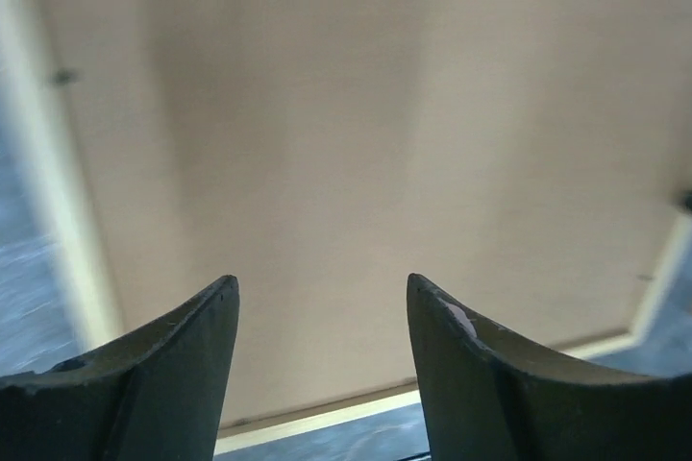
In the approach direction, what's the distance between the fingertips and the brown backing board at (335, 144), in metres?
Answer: Around 0.095 metres
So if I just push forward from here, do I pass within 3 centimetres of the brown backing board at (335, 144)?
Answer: Yes
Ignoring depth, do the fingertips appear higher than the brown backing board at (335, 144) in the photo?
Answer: No
